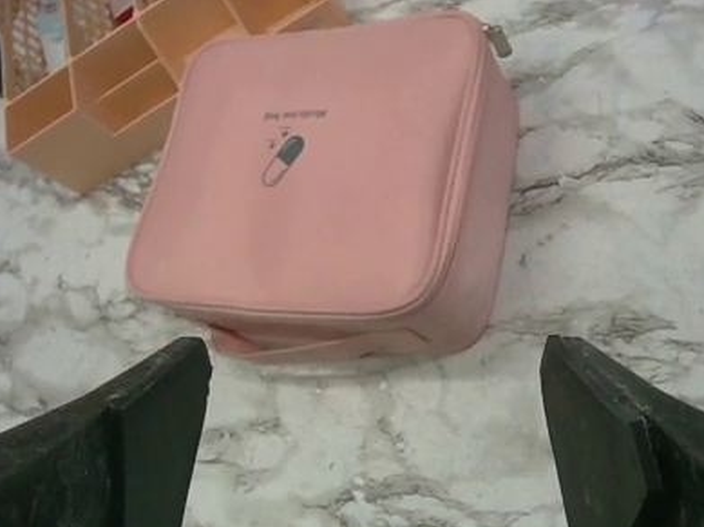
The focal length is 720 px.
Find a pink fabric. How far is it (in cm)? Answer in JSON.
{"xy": [324, 165], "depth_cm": 46.5}
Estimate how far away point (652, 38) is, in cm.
52.1
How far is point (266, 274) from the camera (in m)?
0.46
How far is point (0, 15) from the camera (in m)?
0.74
